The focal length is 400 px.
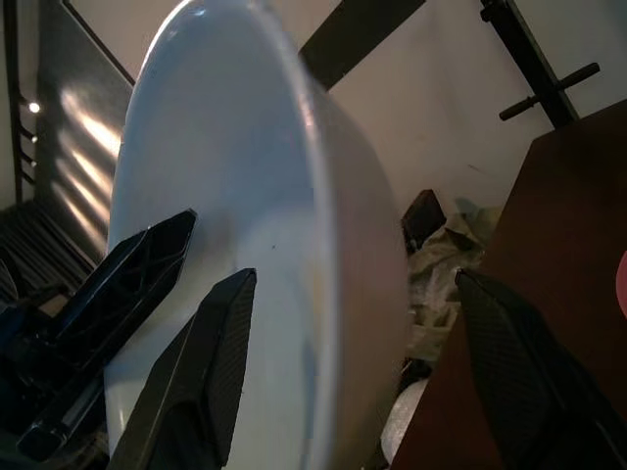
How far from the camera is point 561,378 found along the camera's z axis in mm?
70

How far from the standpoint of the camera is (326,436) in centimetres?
8.0

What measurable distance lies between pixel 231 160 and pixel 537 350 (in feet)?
0.461

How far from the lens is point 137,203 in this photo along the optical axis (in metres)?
0.210

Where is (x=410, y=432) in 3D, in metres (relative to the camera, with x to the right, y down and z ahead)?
(0.067, 0.141, 0.279)

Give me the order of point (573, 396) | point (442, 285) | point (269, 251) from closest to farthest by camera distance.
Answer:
point (573, 396) → point (269, 251) → point (442, 285)

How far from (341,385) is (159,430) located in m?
0.036

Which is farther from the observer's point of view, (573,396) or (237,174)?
(237,174)

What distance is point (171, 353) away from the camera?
77 millimetres

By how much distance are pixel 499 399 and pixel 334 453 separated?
36mm

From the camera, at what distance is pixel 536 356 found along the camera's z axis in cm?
7.4

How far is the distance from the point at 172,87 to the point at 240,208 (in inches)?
2.35

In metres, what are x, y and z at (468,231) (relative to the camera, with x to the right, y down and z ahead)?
(0.344, 0.000, 0.888)

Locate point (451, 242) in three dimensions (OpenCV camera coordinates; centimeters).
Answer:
(31.6, 2.5, 92.1)

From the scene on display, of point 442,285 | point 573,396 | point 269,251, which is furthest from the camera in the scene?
point 442,285

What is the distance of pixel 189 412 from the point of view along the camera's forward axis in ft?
0.220

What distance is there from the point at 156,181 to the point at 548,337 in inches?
7.32

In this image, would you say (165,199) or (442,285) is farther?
(442,285)

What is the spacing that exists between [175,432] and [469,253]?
922 millimetres

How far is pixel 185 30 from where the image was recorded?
0.142m

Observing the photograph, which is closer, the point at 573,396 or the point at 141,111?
the point at 573,396

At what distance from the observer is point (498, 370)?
0.084m

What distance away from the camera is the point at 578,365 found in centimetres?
7.4
